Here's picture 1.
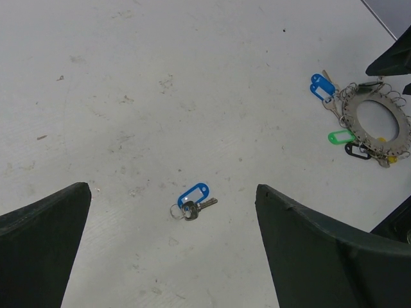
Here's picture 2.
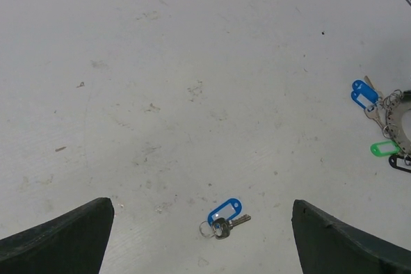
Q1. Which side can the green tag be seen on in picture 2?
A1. Right

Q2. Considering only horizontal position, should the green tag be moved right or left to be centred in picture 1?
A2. Left

